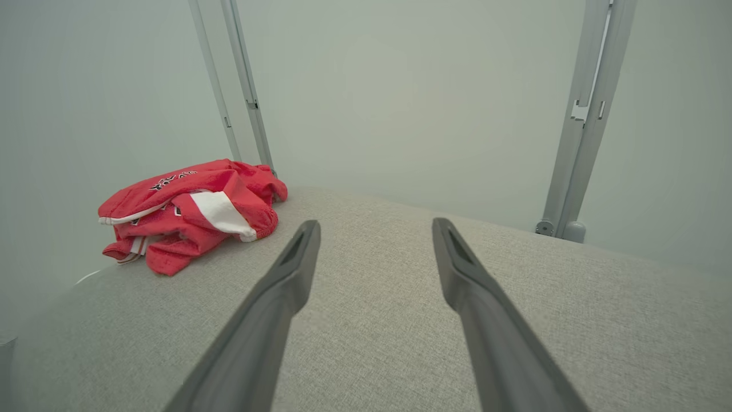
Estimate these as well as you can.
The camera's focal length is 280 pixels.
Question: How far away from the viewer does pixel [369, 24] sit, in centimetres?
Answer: I'd say 69.1cm.

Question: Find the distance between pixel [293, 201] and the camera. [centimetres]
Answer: Pixel [293, 201] sits about 54.4cm away.

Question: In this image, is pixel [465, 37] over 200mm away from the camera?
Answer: yep

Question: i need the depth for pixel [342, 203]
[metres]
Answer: Somewhere near 0.515m.

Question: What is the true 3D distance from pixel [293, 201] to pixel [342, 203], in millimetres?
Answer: That's roughly 101mm.

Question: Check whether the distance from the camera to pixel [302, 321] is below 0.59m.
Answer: yep

